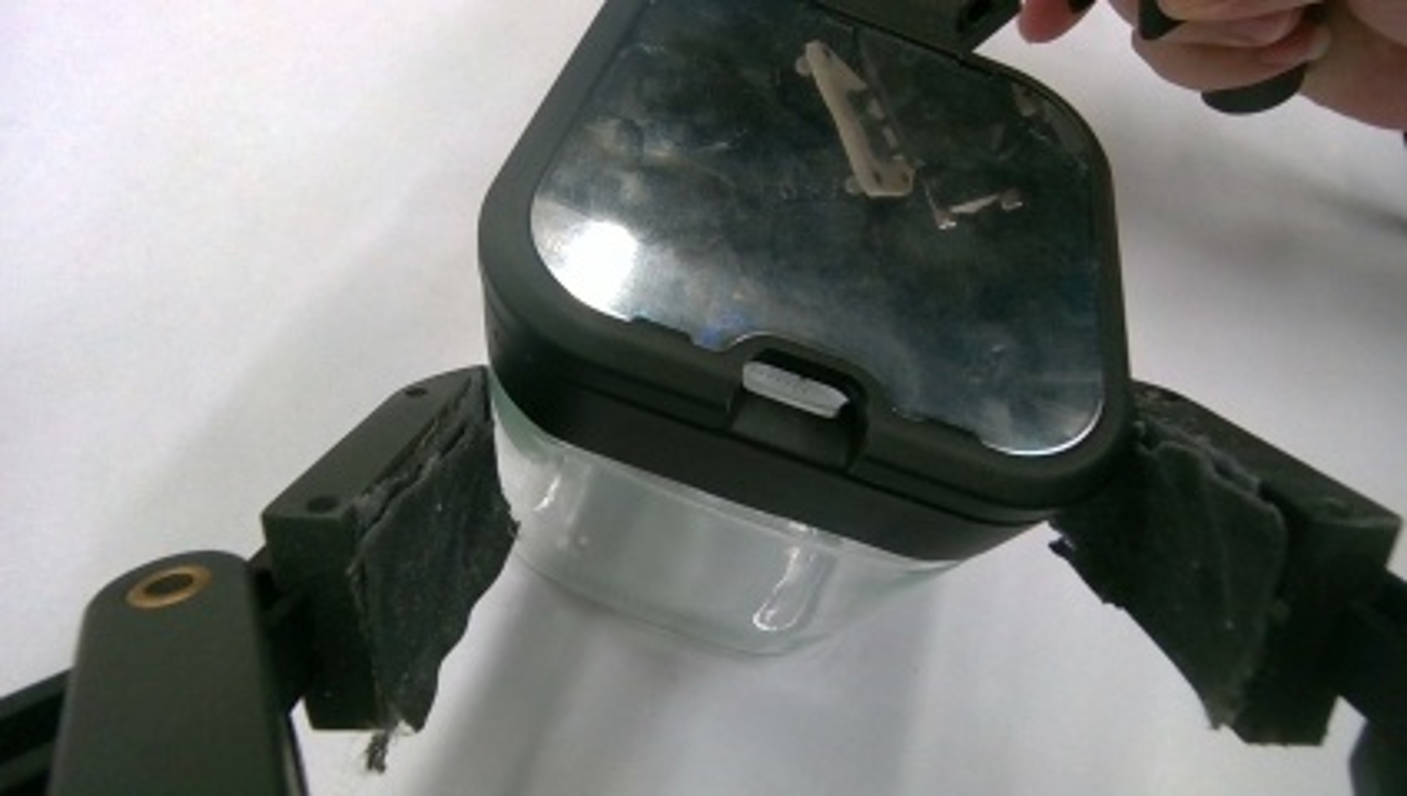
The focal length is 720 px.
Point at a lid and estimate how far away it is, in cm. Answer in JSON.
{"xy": [804, 190], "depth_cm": 9.0}
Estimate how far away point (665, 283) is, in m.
0.08
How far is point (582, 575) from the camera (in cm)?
13.6
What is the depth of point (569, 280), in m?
0.07
